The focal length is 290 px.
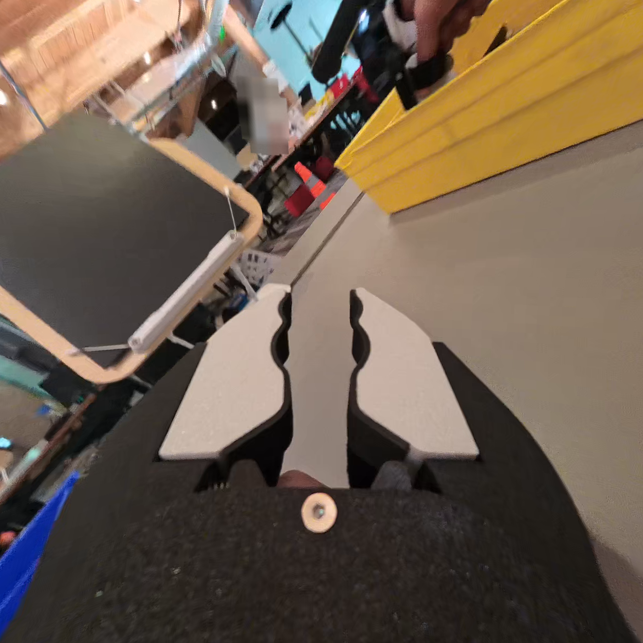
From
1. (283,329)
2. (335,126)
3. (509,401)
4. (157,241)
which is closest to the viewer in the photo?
(283,329)

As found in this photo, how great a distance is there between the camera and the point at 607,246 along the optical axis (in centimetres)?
16.6

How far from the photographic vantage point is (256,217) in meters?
0.44

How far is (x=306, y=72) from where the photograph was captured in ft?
14.92

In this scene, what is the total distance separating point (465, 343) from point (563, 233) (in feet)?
0.33

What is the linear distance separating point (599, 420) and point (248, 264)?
245.6cm

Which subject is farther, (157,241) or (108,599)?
(157,241)

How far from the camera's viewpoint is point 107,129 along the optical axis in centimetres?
47.0

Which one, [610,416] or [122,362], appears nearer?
[610,416]

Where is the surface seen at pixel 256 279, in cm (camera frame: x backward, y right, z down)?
(-247.5, -56.8, -37.4)

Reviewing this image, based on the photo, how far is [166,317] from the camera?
1.242 ft

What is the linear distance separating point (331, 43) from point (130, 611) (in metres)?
0.45

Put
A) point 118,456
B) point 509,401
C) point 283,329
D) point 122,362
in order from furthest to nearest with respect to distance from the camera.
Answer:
1. point 122,362
2. point 509,401
3. point 283,329
4. point 118,456

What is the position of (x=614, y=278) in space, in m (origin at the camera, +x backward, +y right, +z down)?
(-0.152, 0.158, -0.024)

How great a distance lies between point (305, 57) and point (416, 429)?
19.980ft

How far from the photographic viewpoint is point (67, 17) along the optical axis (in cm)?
281.1

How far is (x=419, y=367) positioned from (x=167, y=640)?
0.07 meters

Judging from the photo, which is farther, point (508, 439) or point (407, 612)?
point (508, 439)

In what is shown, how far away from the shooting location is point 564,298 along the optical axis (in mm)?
165

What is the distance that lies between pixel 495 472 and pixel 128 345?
0.42 meters

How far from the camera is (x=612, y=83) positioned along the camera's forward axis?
0.629 ft

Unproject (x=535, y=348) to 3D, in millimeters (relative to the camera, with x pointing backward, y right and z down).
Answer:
(-159, 119, 14)

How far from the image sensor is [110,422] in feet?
8.04
